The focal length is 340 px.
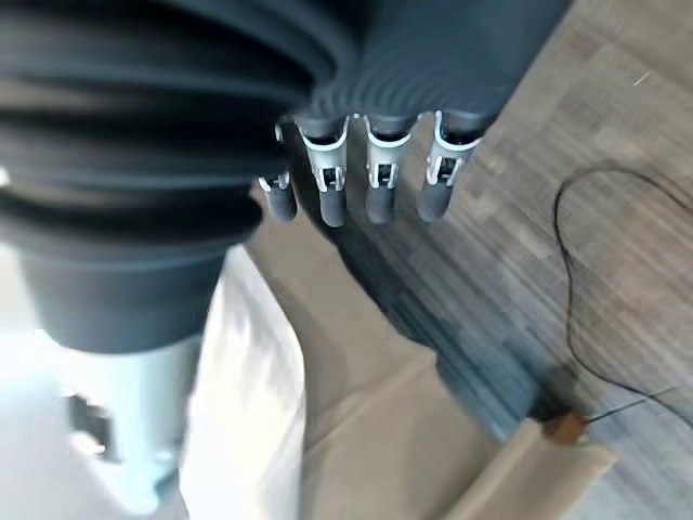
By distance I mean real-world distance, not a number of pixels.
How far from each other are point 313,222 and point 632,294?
0.592 metres

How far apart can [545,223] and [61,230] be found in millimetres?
754

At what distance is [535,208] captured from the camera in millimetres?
659

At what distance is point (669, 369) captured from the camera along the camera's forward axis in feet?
1.852

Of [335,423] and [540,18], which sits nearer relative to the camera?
[540,18]

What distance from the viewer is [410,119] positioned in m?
0.105

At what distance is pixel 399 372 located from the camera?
1.809 feet

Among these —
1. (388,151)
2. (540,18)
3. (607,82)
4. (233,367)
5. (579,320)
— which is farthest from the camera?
(579,320)

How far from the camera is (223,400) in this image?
458mm

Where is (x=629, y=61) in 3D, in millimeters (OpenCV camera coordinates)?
(447, -321, 503)

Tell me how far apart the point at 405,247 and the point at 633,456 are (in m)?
0.630

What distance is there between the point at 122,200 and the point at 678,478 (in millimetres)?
913

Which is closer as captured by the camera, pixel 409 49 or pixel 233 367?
pixel 409 49

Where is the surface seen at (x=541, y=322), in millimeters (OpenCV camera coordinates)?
(436, 94, 707)

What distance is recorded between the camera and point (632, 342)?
596 millimetres

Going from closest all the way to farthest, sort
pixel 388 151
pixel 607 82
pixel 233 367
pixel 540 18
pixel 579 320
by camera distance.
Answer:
pixel 540 18, pixel 388 151, pixel 233 367, pixel 607 82, pixel 579 320

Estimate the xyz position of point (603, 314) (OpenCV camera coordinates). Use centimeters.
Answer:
(49.5, 6.9, 62.0)

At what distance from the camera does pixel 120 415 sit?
10.2 centimetres

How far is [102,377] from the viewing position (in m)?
0.088

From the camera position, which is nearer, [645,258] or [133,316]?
[133,316]

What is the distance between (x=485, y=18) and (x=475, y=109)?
0.030 meters

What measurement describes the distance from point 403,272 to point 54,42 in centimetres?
95.4

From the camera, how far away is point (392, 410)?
530mm
